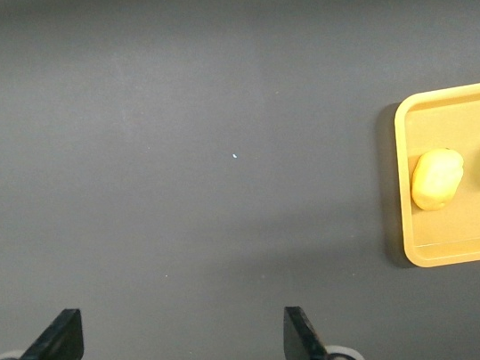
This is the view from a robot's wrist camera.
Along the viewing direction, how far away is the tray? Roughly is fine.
54cm

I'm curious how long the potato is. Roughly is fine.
9cm

